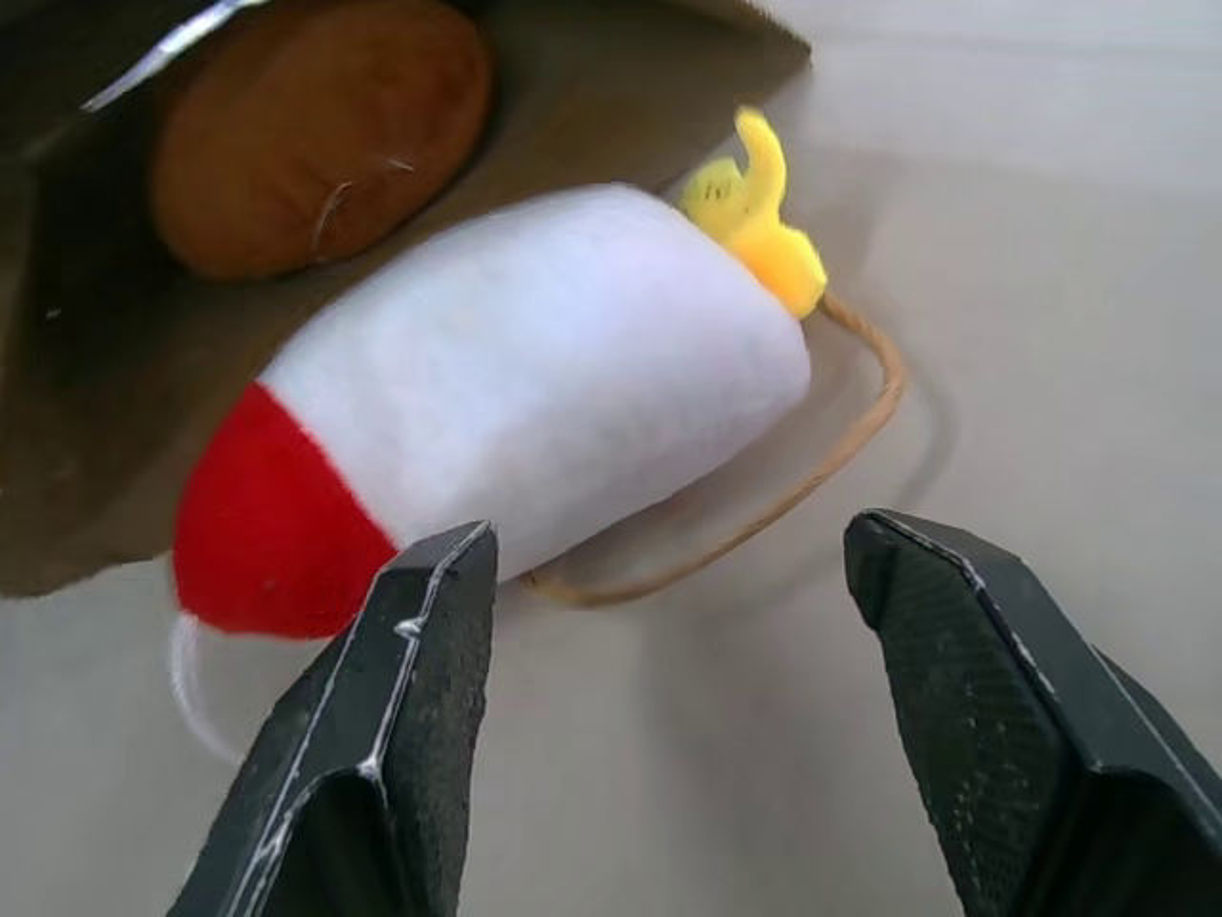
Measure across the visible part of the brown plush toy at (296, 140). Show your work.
Physical span ≈ 7.7 cm
Edges: (157, 140), (478, 140)
Apparent span = 478 − 157 = 321 px
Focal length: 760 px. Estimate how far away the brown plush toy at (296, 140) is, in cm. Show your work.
Depth = focal length × physical span ÷ apparent span = 760 × 7.7 ÷ 321 = 18.2 cm
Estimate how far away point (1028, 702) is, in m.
0.062
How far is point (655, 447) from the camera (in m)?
0.126
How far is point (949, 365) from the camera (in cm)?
13.8
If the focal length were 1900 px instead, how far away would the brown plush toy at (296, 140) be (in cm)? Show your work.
Depth = focal length × physical span ÷ apparent span = 1900 × 7.7 ÷ 321 = 45.6 cm
